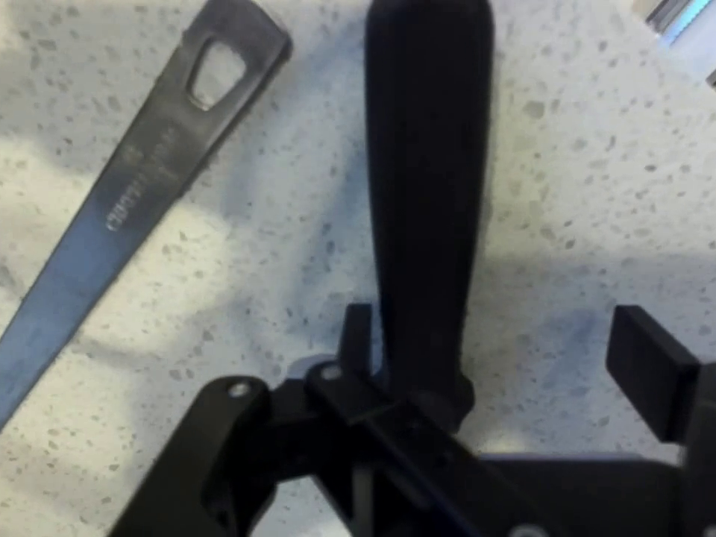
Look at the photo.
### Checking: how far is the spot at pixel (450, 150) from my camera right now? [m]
around 0.129 m

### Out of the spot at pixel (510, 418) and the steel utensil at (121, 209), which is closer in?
the steel utensil at (121, 209)

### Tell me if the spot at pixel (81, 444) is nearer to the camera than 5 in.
no

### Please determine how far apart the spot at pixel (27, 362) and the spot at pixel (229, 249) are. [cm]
around 8.7 cm

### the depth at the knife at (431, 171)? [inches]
around 5.2 in

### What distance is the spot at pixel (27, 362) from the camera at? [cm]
around 19.2 cm

